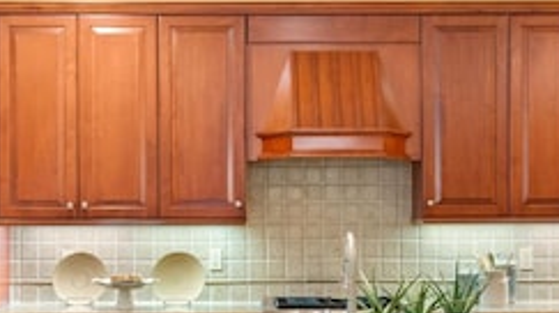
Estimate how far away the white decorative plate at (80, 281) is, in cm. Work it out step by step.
Endpoints: (52, 276), (108, 276)
Real span ≈ 29.8 cm
Apparent span = 108 - 52 = 56 px
Focal length ≈ 980 px
Depth = focal length · real span / apparent span = 980 · 29.8 / 56 = 521.5 cm
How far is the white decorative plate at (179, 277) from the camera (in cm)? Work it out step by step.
Endpoints: (150, 277), (207, 277)
Real span ≈ 30.1 cm
Apparent span = 207 - 150 = 57 px
Depth = focal length · real span / apparent span = 980 · 30.1 / 57 = 517.5 cm
